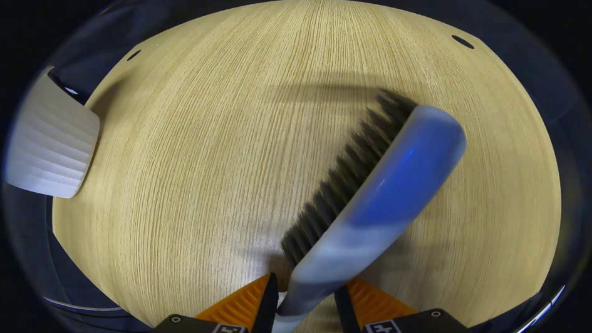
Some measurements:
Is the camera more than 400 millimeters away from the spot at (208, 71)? no
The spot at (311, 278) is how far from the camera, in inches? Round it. 3 inches
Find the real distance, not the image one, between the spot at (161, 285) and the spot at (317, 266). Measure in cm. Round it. 16 centimeters
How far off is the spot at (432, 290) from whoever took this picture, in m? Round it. 0.09 meters
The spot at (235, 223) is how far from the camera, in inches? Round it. 5 inches
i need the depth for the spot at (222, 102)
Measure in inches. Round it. 7 inches
